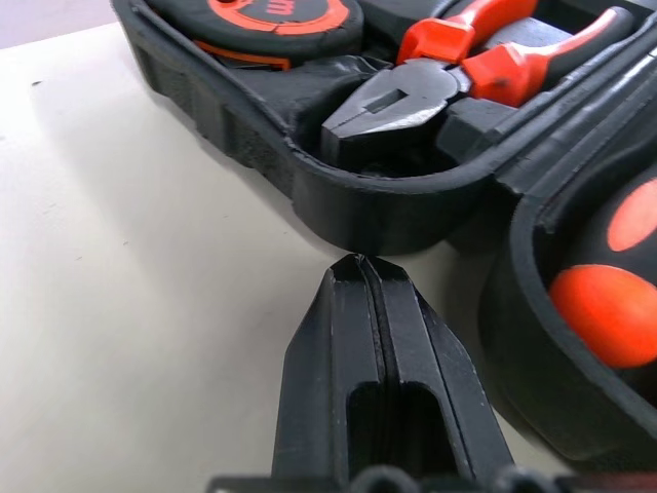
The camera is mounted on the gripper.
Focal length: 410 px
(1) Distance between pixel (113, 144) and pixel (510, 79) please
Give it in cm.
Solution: approx 12.2 centimeters
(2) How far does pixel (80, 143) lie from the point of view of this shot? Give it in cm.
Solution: The depth is 13.0 centimeters.
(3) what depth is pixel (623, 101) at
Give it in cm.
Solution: 10.7 centimeters from the camera.
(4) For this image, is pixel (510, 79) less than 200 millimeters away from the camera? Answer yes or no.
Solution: yes
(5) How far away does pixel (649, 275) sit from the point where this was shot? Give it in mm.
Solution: Approximately 72 millimeters.
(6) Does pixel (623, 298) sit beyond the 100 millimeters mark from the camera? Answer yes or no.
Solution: no
